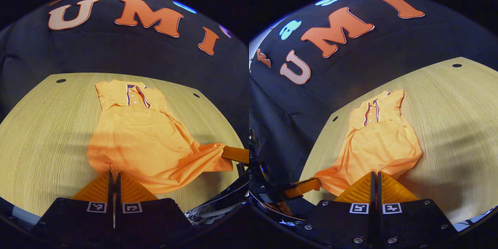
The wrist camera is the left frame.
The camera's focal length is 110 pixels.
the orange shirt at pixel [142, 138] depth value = 10.9 inches
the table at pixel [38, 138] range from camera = 8.8 inches
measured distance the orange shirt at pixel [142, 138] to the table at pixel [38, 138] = 10.8 inches
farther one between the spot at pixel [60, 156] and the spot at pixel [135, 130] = the spot at pixel [135, 130]
